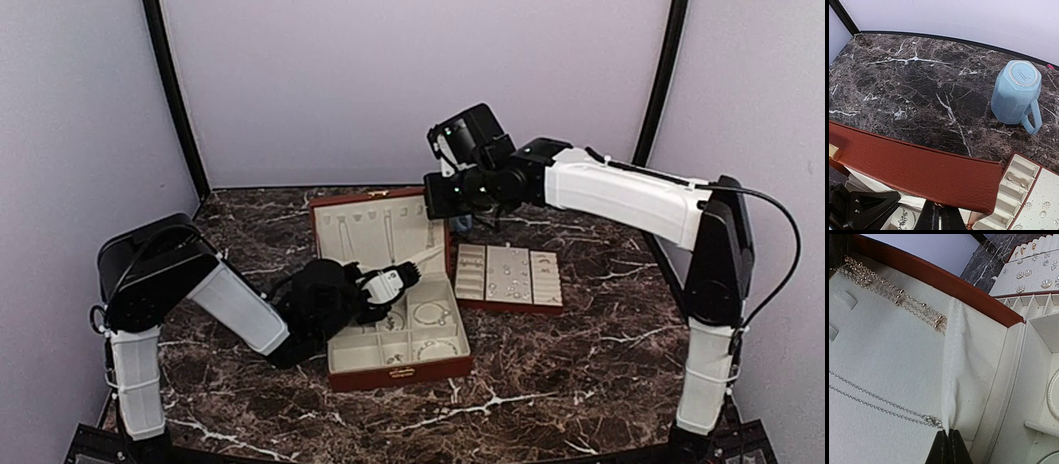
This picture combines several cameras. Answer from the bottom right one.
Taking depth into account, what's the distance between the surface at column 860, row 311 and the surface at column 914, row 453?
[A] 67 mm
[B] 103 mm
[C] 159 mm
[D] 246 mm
B
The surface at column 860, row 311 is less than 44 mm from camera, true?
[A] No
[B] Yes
A
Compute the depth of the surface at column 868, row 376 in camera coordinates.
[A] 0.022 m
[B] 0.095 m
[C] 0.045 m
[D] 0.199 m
B
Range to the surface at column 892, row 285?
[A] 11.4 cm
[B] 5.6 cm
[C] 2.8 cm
A
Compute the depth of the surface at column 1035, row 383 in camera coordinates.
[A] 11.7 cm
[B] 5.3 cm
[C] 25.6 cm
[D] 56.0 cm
A
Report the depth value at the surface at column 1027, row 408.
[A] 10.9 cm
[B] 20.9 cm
A
